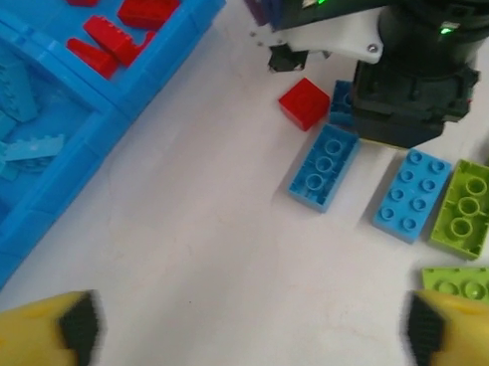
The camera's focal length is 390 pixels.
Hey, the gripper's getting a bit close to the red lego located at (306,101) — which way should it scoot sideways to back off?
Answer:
left
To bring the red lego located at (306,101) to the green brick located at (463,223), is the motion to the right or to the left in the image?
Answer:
right
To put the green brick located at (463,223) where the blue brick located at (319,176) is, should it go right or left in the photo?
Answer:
left
